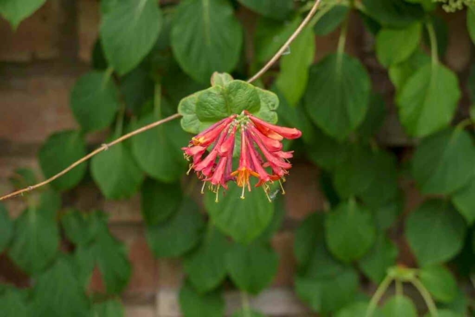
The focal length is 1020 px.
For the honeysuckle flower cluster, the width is 7.6 cm.
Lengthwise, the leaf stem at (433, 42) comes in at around 4.3 cm.
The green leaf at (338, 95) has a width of 6.3 cm.
